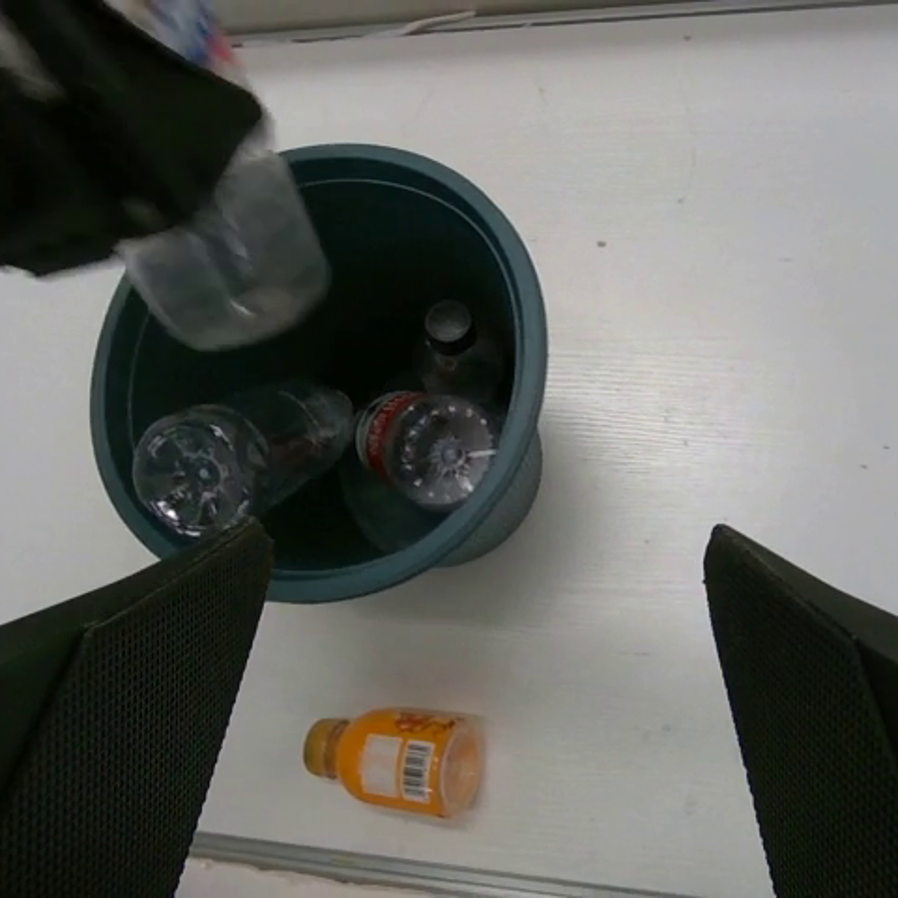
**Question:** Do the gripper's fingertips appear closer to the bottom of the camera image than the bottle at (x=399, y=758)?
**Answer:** no

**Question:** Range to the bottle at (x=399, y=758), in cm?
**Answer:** 47.3 cm

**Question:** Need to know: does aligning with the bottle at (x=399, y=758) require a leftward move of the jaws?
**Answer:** yes

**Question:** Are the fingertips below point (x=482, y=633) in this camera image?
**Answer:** no

